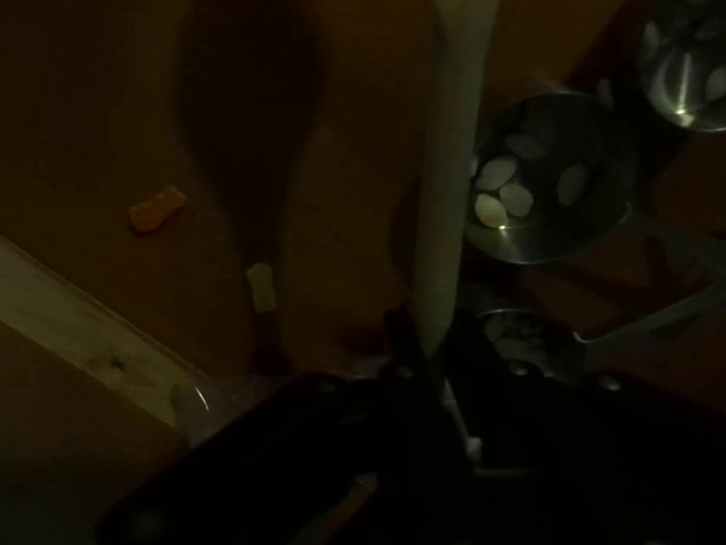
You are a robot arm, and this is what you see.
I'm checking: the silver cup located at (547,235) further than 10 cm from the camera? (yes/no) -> yes
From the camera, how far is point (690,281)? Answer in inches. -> approx. 11.0 in
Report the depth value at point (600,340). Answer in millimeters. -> approx. 249 mm
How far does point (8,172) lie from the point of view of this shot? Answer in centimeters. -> approx. 24.7 cm
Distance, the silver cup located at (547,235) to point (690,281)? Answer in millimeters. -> approx. 88 mm
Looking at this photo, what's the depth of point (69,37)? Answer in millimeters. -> approx. 221 mm
